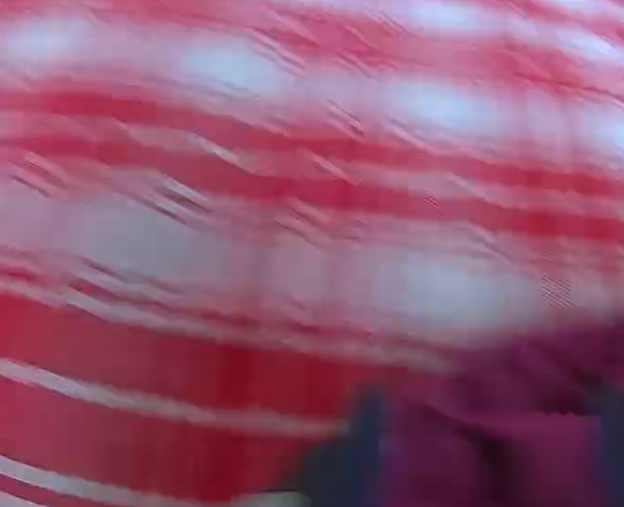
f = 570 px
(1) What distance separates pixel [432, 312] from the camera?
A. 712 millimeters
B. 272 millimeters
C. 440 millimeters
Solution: B.
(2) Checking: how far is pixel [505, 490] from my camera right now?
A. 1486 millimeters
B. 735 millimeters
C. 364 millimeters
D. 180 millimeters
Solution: D.
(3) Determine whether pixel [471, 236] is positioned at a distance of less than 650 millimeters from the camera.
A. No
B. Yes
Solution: B.
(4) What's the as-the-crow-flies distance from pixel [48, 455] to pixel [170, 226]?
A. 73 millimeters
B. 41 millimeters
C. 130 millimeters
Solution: C.
